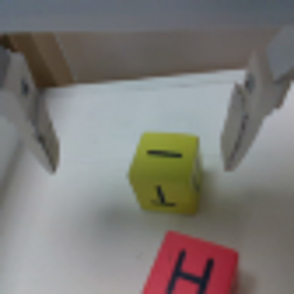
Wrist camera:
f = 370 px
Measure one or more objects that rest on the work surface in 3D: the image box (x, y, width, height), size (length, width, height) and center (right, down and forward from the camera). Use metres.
yellow letter cube: [130, 133, 73, 81], [0.034, 0.032, 0.037], [0.013, 0.017, 0.211] m

